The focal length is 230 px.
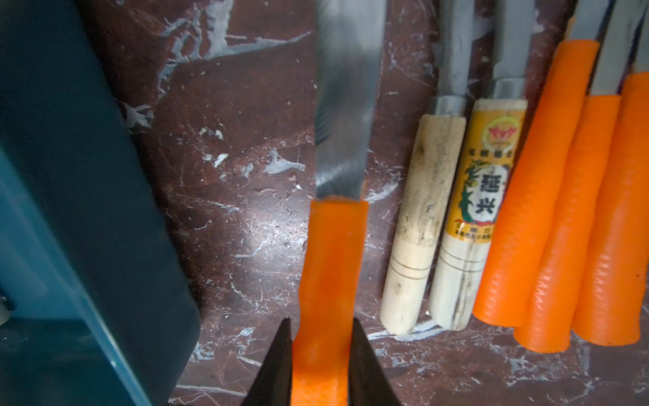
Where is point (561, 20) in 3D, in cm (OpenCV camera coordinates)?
(11.3, -7.8, 10.6)

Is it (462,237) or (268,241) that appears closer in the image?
(462,237)

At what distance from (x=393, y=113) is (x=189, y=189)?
0.446 feet

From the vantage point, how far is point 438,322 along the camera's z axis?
0.15 m

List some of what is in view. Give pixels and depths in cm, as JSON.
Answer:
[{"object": "veined maroon marble tabletop", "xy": [228, 210], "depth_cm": 15.5}, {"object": "dark teal storage tray", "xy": [70, 210], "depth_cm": 8.9}]

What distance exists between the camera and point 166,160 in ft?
0.48

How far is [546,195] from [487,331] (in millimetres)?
110

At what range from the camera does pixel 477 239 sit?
121 millimetres

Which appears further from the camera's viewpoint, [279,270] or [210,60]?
[279,270]

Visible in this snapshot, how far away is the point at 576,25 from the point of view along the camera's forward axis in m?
0.10

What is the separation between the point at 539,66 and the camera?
0.11m

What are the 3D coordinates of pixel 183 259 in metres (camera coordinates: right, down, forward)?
(-0.104, 0.043, 0.173)

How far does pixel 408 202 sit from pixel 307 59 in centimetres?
9.0

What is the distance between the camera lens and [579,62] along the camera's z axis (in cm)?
10.3

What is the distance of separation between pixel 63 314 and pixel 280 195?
9.16 inches

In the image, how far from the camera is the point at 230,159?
14.3 centimetres

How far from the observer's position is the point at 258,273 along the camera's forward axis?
0.17 meters
